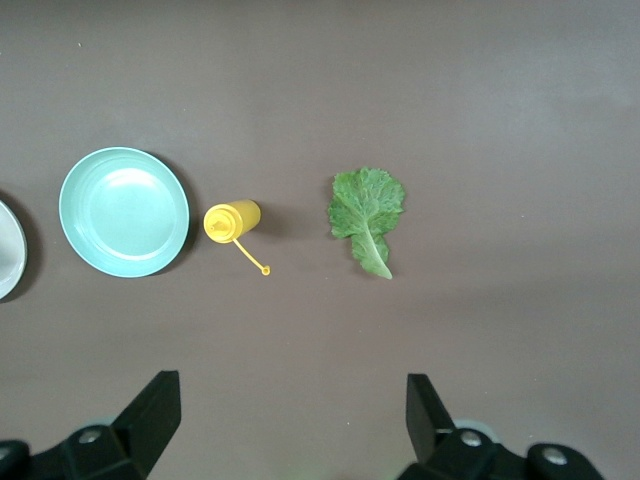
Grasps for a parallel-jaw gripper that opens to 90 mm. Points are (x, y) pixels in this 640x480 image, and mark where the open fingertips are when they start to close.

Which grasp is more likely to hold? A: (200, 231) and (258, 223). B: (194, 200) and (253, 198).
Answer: A

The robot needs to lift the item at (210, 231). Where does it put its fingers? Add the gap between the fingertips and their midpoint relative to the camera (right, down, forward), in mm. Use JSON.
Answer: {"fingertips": [[216, 197], [240, 244]], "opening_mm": 67, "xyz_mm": [-118, -26, 487]}

